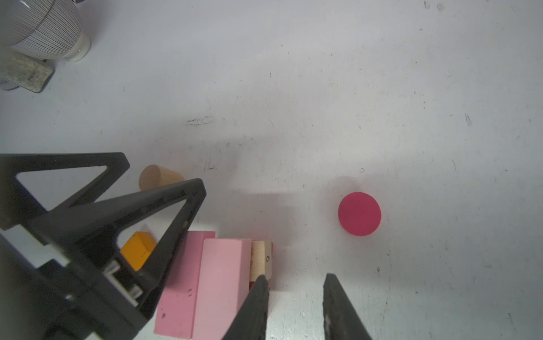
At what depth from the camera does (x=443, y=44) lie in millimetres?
181

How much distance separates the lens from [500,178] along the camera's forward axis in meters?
0.145

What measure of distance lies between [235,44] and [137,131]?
0.558 ft

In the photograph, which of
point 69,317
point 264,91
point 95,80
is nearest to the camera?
point 69,317

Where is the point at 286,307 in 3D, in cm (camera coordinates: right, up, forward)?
(-0.6, -10.0, 15.9)

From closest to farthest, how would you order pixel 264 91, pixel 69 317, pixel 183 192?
pixel 69 317 → pixel 183 192 → pixel 264 91

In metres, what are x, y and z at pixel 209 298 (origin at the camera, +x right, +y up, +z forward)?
(-0.052, -0.069, 0.117)

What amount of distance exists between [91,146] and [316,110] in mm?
317

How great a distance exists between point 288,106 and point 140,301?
18.8 cm

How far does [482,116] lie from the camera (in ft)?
0.517

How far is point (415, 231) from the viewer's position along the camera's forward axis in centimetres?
15.0

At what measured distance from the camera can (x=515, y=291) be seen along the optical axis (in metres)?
0.127

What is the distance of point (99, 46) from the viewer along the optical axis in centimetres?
32.4

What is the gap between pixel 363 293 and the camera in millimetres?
148

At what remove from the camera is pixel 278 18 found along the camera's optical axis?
0.240 m

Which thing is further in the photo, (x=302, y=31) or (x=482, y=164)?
(x=302, y=31)

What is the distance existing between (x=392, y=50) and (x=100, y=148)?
0.382 metres

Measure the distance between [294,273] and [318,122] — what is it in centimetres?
13.5

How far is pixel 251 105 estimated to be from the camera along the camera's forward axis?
0.216 metres

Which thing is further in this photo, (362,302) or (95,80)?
(95,80)

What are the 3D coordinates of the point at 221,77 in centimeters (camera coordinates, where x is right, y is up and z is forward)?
(-9.0, 12.2, 23.9)

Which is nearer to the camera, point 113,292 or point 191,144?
point 113,292

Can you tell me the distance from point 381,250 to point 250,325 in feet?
0.409
